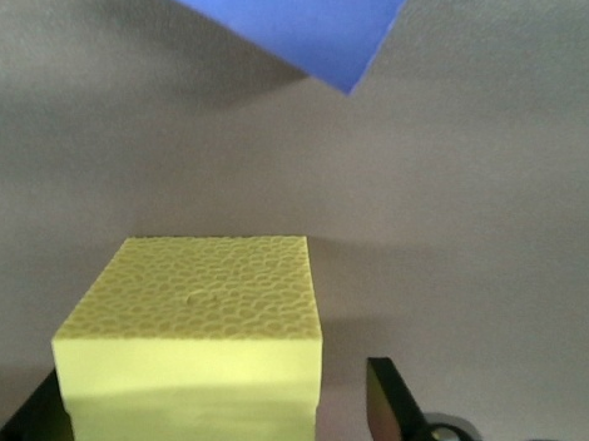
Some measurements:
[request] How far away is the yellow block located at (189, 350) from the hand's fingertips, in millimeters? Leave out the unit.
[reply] 64
